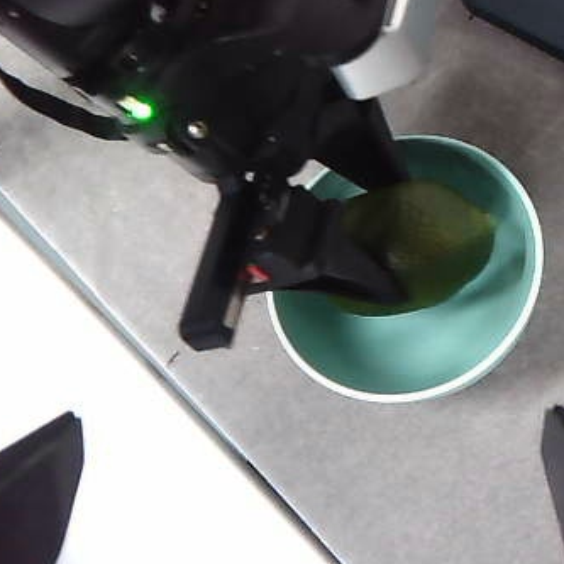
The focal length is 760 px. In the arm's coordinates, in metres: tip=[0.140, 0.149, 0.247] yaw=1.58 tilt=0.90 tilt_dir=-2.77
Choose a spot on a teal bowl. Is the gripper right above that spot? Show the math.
Teal bowl: at (429, 353)
Spot straight below the gripper: (536, 551)
Offset right in the picture ≈ -0.036 m
Offset up in the picture ≈ 0.083 m
Picture right, in the arm's axes = (cos(yaw), sin(yaw)) = (cos(1.58), sin(1.58)) = (-0.009, 1.000)
Picture up, in the arm's axes = (-sin(yaw), cos(yaw)) = (-1.000, -0.009)
Move = offset right × picture right + offset up × picture up = -0.036 × (-0.009, 1.000) + 0.083 × (-1.000, -0.009) = (-0.083, -0.037) m
Goal = tip + move = (0.140, 0.149) + (-0.083, -0.037) = (0.057, 0.112) m
Distance to move = √((-0.083)² + (-0.037)²) = 0.091 m
Lined up (within 0.02 m)? 0.091 ≥ 0.02, so no
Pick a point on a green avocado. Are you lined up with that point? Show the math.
Green avocado: at (419, 227)
Spot straight below the gripper: (536, 551)
Offset right in the picture ≈ -0.017 m
Offset up in the picture ≈ 0.107 m
Picture right, in the arm's axes = (cos(yaw), sin(yaw)) = (cos(1.58), sin(1.58)) = (-0.009, 1.000)
Picture up, in the arm's axes = (-sin(yaw), cos(yaw)) = (-1.000, -0.009)
Move = offset right × picture right + offset up × picture up = -0.017 × (-0.009, 1.000) + 0.107 × (-1.000, -0.009) = (-0.107, -0.018) m
Goal = tip + move = (0.140, 0.149) + (-0.107, -0.018) = (0.033, 0.131) m
Distance to move = √((-0.107)² + (-0.018)²) = 0.109 m
Lined up (within 0.02 m)? 0.109 ≥ 0.02, so no
